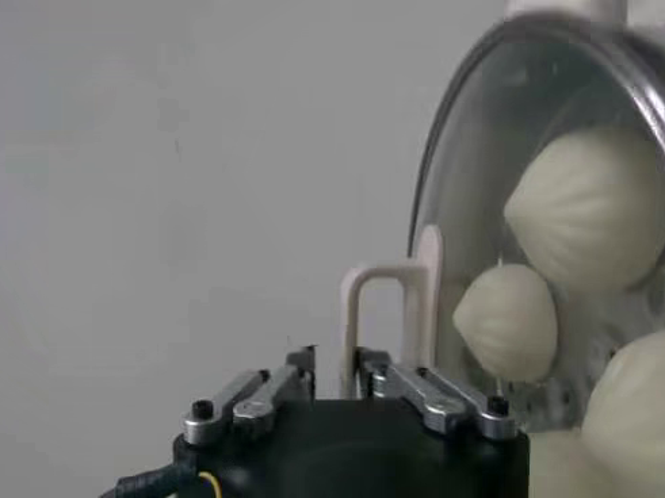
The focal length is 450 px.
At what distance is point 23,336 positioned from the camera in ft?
1.62

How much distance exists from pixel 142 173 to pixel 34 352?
24.3 centimetres

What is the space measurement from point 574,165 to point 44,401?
577mm

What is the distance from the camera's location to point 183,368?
517mm

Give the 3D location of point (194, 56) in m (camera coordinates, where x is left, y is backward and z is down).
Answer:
(0.160, -0.506, -0.222)

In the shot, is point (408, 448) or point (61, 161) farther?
point (61, 161)

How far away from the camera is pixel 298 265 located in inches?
20.73

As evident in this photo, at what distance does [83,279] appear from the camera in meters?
0.50

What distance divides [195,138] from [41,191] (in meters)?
0.19

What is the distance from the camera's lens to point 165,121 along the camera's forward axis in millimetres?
505

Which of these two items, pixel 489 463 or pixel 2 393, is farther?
pixel 2 393

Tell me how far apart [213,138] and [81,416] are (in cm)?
36.1

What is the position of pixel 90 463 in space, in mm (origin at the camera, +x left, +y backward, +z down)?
(288, -509, 255)

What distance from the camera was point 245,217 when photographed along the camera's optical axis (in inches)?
20.39

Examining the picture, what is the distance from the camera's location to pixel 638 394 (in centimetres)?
15.0

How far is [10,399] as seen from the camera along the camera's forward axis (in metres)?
0.49

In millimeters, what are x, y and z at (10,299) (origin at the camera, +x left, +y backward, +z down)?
(372, -492, 58)

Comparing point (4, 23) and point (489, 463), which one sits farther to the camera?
point (4, 23)

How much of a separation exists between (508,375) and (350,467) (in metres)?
0.18

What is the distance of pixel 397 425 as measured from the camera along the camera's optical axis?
0.16 m

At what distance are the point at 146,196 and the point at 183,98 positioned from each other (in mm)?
122
